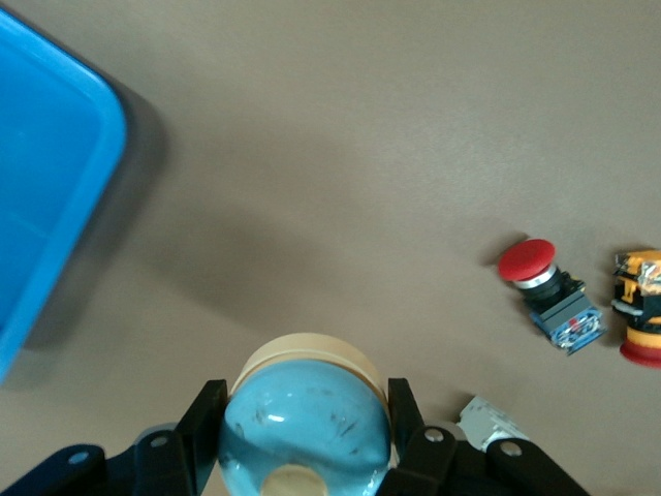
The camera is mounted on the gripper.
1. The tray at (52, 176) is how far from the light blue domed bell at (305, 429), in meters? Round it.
Roughly 0.27 meters in a straight line.
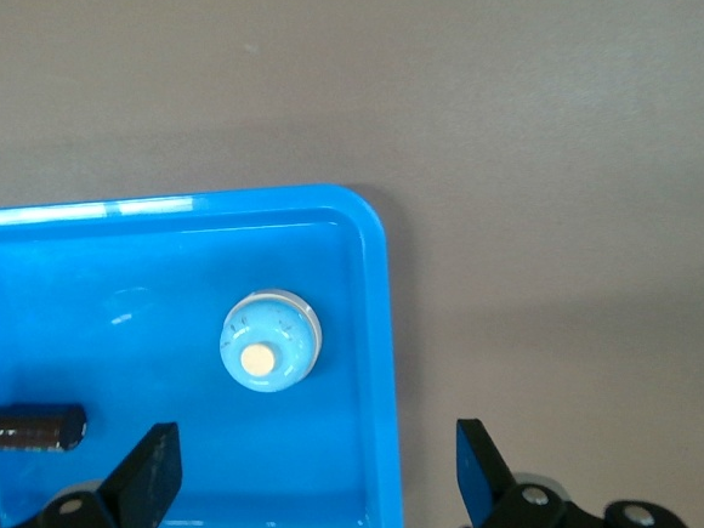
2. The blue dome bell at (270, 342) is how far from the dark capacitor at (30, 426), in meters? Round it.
Roughly 0.19 meters in a straight line.
